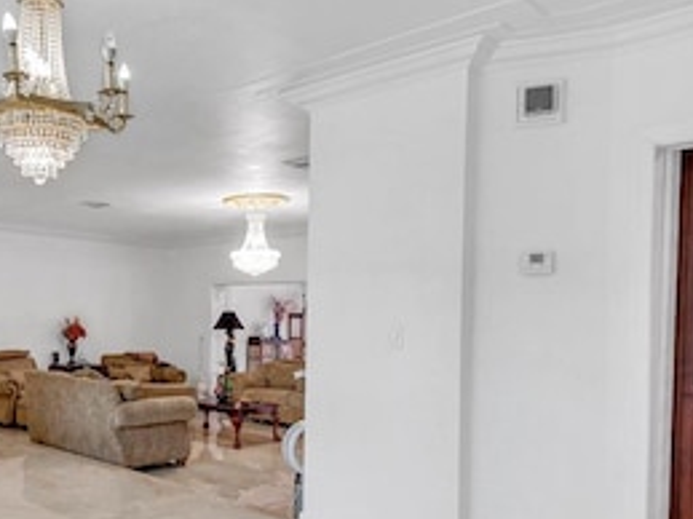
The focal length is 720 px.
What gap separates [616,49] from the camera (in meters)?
3.76

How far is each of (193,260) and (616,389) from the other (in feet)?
27.6

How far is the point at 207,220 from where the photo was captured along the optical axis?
910 centimetres

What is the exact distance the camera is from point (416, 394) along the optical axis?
3825mm

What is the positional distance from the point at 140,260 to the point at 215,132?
271 inches

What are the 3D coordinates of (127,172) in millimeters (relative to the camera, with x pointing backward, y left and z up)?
(-6132, 1922, 765)

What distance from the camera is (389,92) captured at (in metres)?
4.01

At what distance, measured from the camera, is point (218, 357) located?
36.7 ft

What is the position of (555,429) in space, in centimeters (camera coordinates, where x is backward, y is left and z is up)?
(-371, -92, -82)

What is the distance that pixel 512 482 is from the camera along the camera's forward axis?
12.3 feet

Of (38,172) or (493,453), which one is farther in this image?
(493,453)

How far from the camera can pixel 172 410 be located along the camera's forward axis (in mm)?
5998

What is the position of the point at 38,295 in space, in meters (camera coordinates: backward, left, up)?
(-9.71, 4.43, -0.50)

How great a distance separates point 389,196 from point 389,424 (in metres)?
1.19

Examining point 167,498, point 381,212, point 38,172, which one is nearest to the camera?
point 38,172

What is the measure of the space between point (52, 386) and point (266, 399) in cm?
256

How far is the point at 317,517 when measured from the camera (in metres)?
4.08

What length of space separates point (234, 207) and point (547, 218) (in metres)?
4.55

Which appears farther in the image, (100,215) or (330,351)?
(100,215)

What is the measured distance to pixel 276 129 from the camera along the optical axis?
503 cm

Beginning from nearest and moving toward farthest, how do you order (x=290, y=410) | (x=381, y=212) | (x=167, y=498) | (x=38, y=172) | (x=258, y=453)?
(x=38, y=172) → (x=381, y=212) → (x=167, y=498) → (x=258, y=453) → (x=290, y=410)

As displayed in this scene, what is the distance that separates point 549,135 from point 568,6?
1.94ft

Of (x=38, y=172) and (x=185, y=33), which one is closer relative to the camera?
(x=38, y=172)
